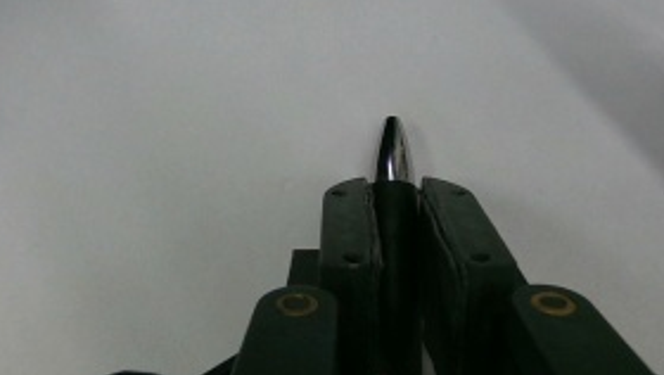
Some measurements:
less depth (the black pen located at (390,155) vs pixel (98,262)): The black pen located at (390,155).
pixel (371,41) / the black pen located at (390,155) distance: 0.046m.
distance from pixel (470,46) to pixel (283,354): 0.094m.
